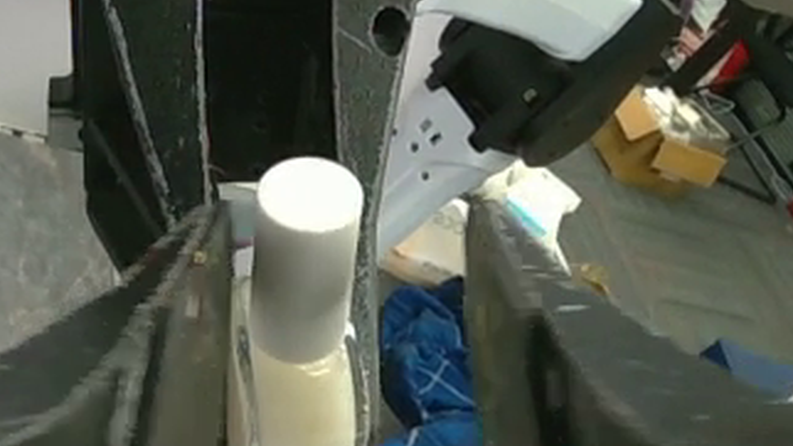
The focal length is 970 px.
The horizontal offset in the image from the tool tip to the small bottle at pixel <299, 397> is 8 mm left.
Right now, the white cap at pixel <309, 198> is 12 mm from the gripper tips.
